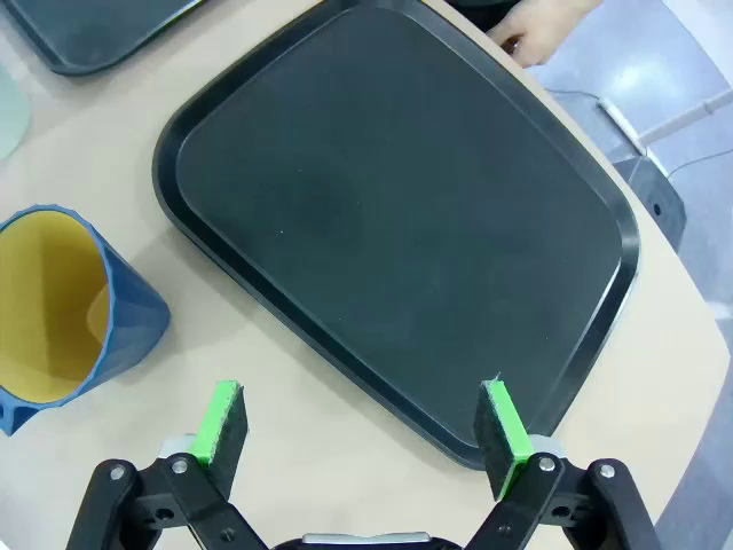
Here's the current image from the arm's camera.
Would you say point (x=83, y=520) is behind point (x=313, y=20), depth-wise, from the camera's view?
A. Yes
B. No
B.

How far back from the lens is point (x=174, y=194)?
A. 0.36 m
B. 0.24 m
B.

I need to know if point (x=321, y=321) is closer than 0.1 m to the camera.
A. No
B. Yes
A.

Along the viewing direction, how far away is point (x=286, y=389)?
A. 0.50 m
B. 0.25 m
B.

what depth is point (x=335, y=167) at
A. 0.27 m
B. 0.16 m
A.

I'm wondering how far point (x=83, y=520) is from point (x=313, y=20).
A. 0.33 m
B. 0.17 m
A.

